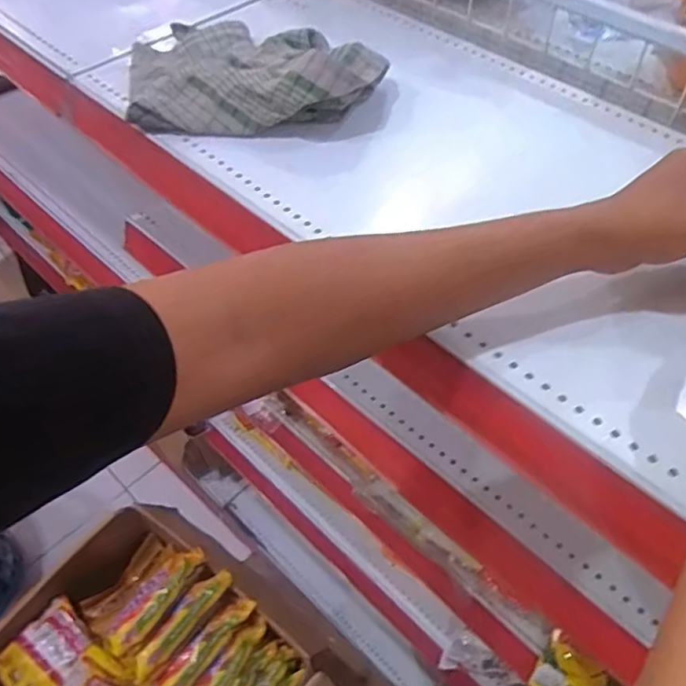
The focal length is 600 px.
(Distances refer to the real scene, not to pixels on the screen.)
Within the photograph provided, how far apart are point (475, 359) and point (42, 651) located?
685 millimetres

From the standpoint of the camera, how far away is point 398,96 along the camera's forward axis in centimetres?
59.4

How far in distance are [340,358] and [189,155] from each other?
29.6 centimetres

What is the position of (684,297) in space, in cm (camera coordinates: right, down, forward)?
(25.3, -3.4, 43.3)

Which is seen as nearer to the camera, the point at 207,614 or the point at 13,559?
the point at 207,614

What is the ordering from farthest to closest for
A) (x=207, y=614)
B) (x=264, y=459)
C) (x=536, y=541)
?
(x=264, y=459), (x=207, y=614), (x=536, y=541)

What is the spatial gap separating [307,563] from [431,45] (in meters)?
1.132

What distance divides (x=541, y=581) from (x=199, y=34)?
648 millimetres

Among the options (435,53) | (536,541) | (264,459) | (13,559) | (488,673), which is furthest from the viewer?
(13,559)

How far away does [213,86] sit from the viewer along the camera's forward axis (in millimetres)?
555

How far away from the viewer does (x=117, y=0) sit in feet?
3.221

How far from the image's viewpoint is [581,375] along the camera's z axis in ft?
1.260

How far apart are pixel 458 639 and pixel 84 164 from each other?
1311 mm

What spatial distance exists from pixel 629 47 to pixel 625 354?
0.450 m

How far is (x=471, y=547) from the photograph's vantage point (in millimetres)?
541

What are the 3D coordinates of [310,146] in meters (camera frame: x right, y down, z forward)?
(-0.029, -0.180, 0.549)

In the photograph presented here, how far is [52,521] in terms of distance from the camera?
1.486 meters

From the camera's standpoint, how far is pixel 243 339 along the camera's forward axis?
1.020 ft

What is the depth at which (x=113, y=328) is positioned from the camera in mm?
278

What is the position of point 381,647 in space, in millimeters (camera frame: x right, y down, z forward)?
(84, 651, 1278)

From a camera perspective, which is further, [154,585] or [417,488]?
[154,585]

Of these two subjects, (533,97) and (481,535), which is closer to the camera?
(481,535)

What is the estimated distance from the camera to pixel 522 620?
25.21 inches
